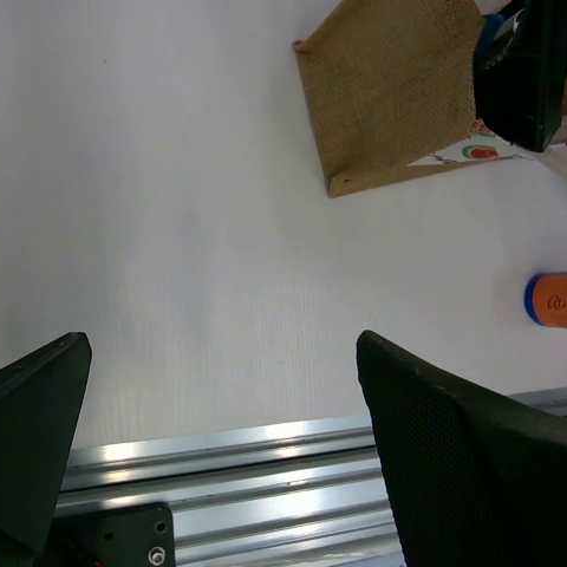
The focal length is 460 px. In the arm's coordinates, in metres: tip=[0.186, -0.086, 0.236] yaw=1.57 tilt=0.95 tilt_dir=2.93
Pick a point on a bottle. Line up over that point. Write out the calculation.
Bottle: at (555, 295)
Where the gripper would land: (145, 324)
Error right in the picture ≈ 0.387 m
Error up in the picture ≈ 0.021 m
Picture right, in the arm's axes = (cos(yaw), sin(yaw)) = (cos(1.57), sin(1.57)) = (0.001, 1.000)
Picture up, in the arm's axes = (-sin(yaw), cos(yaw)) = (-1.000, 0.001)
Move = error right × picture right + error up × picture up = 0.387 × (0.001, 1.000) + 0.021 × (-1.000, 0.001) = (-0.021, 0.387) m
Goal = tip + move = (0.186, -0.086) + (-0.021, 0.387) = (0.165, 0.301) m
Distance to move = √((-0.021)² + 0.387²) = 0.388 m
Lined up to begin with (within 0.02 m)? 0.388 ≥ 0.02, so no
